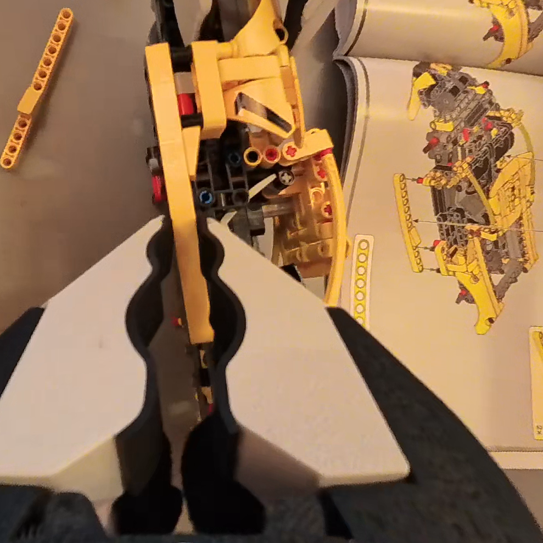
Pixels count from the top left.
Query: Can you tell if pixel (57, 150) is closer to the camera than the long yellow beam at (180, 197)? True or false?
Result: false
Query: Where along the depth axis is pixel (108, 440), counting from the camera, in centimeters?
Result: 6.5 centimeters
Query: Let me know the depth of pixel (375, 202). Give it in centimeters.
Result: 29.3 centimeters
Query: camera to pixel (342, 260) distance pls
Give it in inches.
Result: 7.6 inches
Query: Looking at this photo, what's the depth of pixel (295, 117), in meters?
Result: 0.167 meters
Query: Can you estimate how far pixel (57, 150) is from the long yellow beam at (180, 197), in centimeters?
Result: 14.6 centimeters
